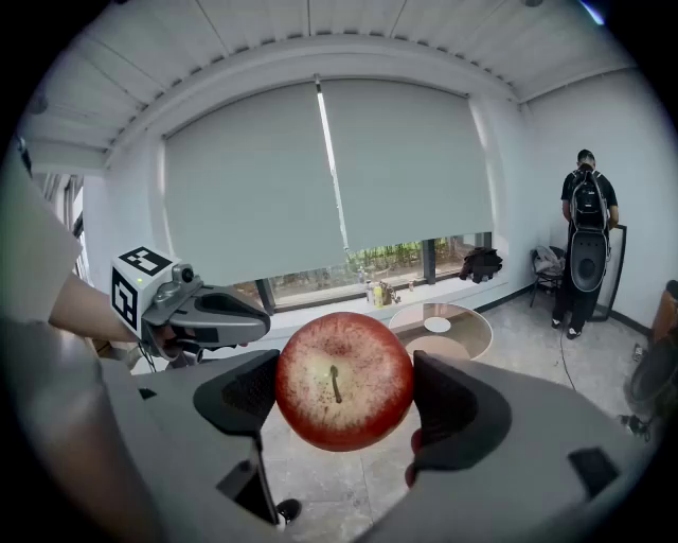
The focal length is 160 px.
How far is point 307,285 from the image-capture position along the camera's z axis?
1.67 m

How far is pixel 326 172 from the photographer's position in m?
1.26

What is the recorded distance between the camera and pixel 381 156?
4.119 ft

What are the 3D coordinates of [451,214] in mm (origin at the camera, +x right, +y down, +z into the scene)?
(1165, -604, 1433)

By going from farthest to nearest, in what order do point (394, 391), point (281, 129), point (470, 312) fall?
point (281, 129) > point (470, 312) > point (394, 391)

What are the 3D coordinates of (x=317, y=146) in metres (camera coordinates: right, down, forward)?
(-0.206, -1.104, 1.194)

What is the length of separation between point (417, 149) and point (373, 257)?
1.20m

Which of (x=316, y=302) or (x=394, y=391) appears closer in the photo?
(x=394, y=391)

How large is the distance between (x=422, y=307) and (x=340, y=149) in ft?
4.93

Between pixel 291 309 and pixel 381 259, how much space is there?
42.91 inches

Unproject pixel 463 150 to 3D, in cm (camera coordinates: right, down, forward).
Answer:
(138.1, -137.6, 127.4)

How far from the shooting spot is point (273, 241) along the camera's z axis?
4.445 feet

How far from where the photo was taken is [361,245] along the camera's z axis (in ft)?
4.71

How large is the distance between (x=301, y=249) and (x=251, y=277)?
1.826 feet

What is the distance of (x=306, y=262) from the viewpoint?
4.679ft

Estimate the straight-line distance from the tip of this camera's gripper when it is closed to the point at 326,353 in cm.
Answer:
3.9

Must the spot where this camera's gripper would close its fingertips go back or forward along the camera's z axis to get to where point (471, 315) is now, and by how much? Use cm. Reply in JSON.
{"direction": "forward", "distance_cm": 81.9}

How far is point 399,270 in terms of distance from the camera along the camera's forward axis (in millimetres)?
1730

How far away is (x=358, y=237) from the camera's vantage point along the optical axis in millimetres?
1415

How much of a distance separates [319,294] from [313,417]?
166.9 centimetres

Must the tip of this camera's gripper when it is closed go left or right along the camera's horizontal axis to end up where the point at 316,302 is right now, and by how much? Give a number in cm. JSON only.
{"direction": "left", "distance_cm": 24.6}

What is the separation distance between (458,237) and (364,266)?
127.4 cm

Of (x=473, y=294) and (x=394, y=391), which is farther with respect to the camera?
(x=473, y=294)

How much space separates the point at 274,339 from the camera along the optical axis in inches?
52.34

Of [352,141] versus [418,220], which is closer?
[352,141]

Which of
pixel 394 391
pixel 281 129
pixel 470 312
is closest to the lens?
pixel 394 391

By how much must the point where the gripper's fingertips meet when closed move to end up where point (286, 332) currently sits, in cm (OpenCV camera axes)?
(-47.4, 48.2, 122.8)
